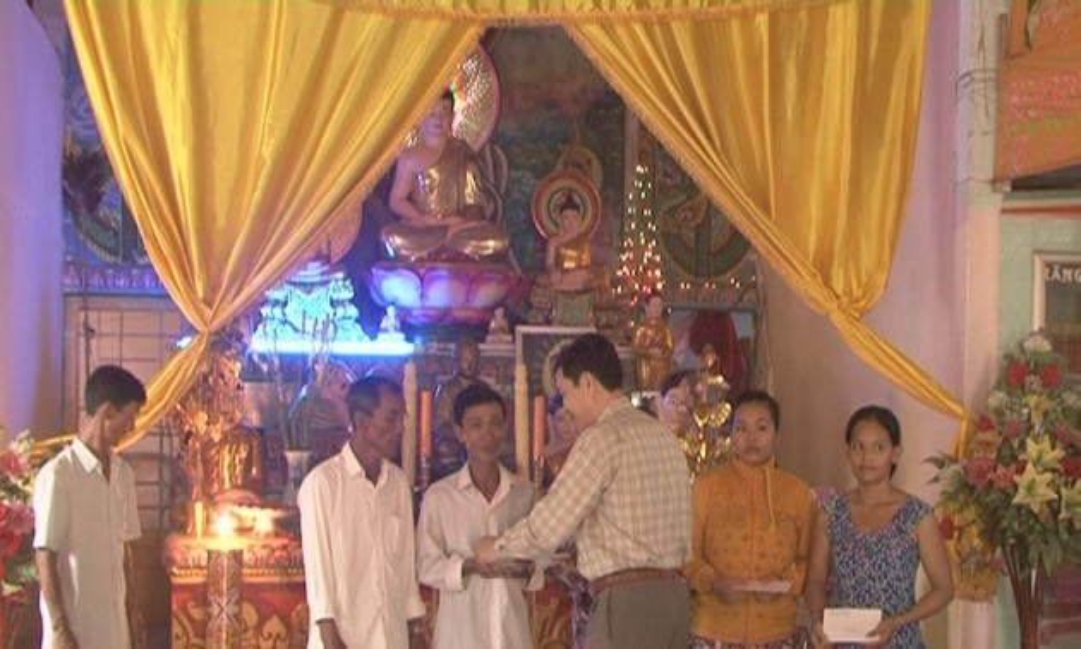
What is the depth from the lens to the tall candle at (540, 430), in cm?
570.7
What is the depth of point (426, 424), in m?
5.730
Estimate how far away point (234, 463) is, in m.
5.605
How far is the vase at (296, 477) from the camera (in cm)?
573.8
